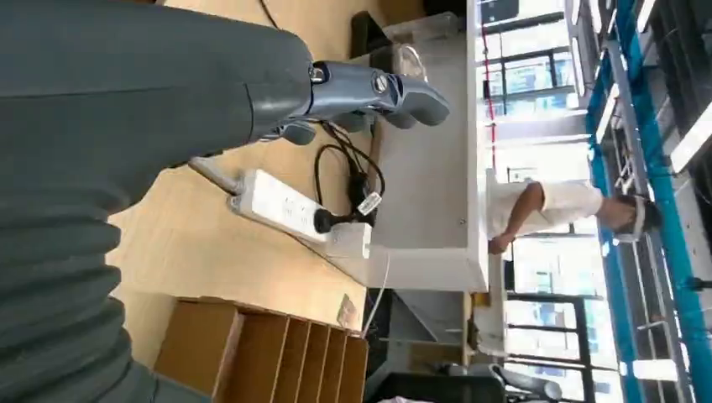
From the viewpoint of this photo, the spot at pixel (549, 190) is 1.73m away.
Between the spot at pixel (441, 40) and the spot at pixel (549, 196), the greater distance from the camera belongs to the spot at pixel (549, 196).
